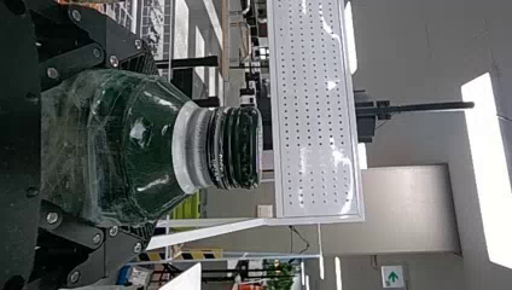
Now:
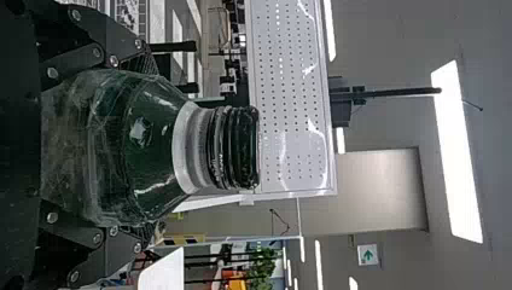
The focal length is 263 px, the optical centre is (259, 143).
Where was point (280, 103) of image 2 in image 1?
[303, 116]
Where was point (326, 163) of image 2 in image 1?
[352, 180]
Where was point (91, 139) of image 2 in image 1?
moved
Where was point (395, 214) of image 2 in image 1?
[423, 235]
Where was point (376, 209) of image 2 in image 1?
[401, 229]
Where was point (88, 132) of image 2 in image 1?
moved
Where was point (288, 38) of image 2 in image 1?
[311, 49]
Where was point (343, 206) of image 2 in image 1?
[366, 224]
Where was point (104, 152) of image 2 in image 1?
moved
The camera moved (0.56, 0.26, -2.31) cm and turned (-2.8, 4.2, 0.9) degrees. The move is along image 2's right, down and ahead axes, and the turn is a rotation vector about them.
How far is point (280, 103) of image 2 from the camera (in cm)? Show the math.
Same point in image 1: (303, 116)
Lens distortion: small
With the camera's turn undone = (303, 116) rotated by (2.8, -4.2, -0.9) degrees = (283, 103)
Parallax in x = 283 - 280 = 3 px, too small to triangulate
Estimated depth ≈ 61.6 cm
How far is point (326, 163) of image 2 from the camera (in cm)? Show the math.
Same point in image 1: (352, 180)
Lens distortion: small
With the camera's turn undone = (352, 180) rotated by (2.8, -4.2, -0.9) degrees = (331, 165)
Parallax in x = 331 - 326 = 5 px, too small to triangulate
Estimated depth ≈ 60.0 cm
